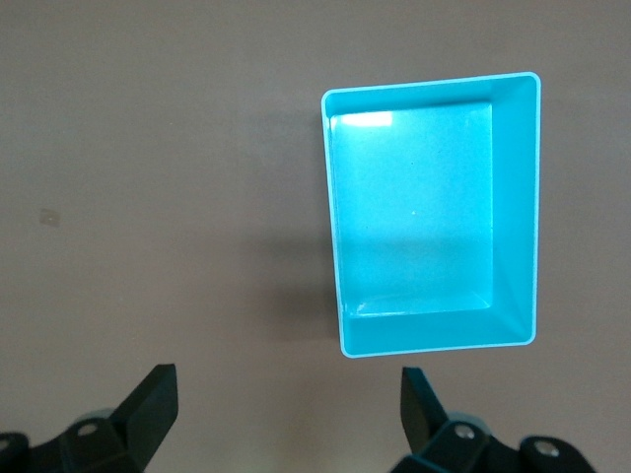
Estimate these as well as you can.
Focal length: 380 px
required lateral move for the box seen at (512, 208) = right
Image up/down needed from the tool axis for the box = up
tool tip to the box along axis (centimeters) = 33.0
